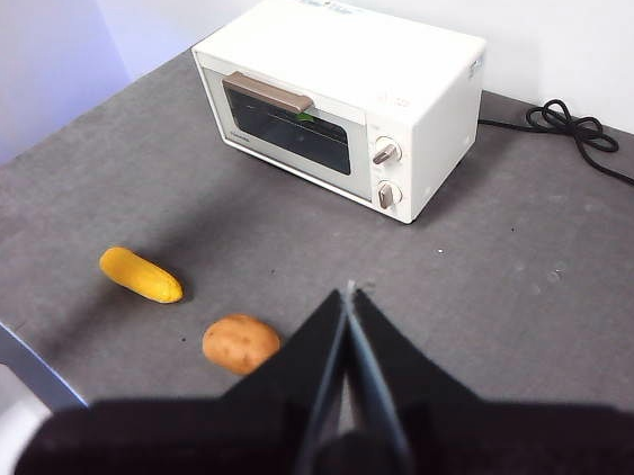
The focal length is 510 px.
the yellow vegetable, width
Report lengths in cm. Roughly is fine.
4cm wide.
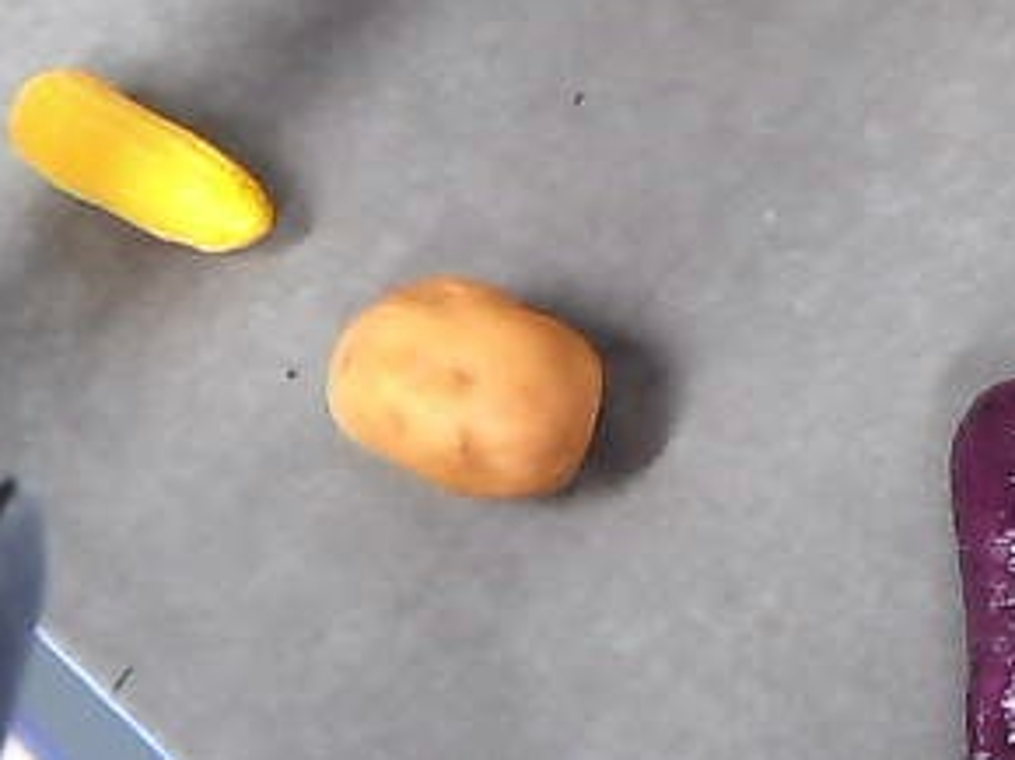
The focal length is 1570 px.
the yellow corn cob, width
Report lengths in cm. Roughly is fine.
4cm wide.
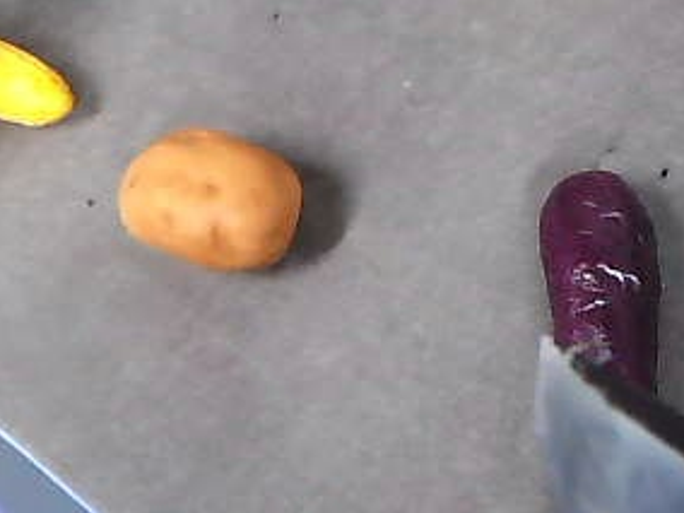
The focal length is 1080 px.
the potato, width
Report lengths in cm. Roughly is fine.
6cm wide.
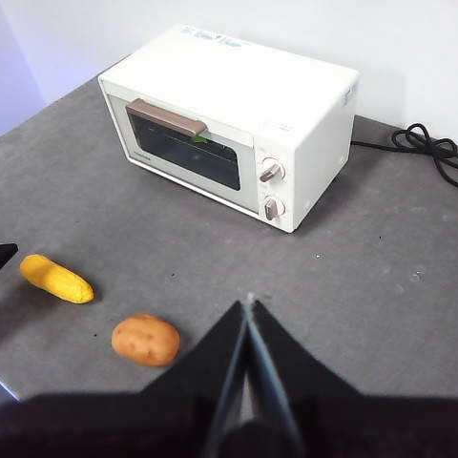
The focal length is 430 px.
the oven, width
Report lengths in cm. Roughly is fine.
26cm wide.
